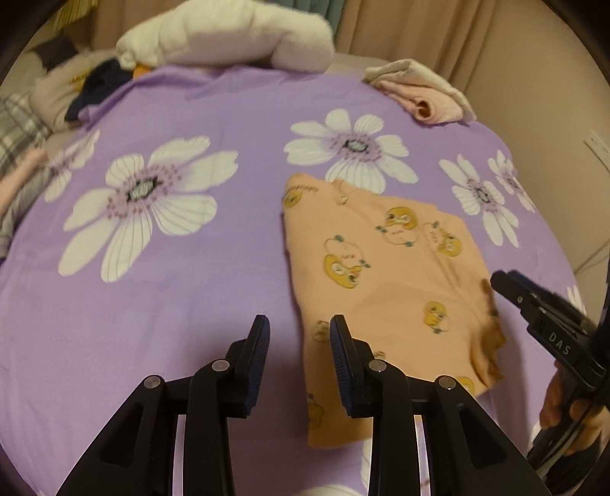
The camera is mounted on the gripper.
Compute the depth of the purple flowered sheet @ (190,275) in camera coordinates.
18.8 cm
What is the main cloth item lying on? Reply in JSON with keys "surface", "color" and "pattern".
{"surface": "fabric cover", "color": "purple", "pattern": "large white flowers"}
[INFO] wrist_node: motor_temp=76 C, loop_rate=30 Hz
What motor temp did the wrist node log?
It logged a motor temp of 76 C.
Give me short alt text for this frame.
Black grippers near a cartoon-print cloth
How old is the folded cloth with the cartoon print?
The photo can't tell us how old it is.
